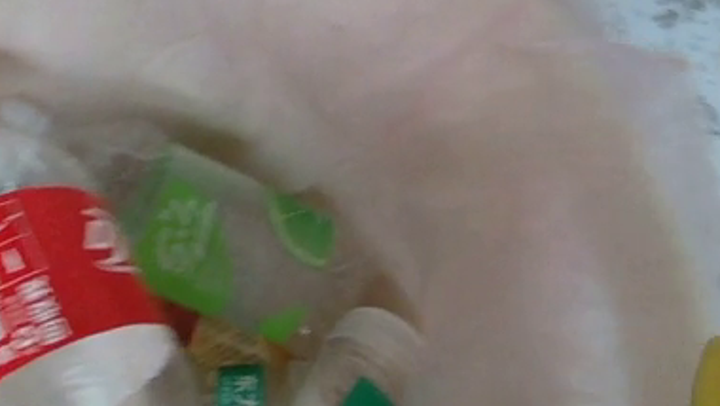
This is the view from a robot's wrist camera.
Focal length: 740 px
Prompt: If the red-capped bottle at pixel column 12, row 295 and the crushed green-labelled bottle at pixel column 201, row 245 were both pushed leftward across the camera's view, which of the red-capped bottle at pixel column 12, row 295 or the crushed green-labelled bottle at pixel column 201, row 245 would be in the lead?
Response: the red-capped bottle

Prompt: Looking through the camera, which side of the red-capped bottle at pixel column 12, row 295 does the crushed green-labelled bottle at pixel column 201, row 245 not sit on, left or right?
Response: left

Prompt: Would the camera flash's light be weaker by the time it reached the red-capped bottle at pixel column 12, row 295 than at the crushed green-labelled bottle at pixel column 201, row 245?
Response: no

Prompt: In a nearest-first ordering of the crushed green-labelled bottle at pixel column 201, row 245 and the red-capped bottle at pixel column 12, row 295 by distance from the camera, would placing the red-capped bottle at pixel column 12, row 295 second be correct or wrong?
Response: wrong

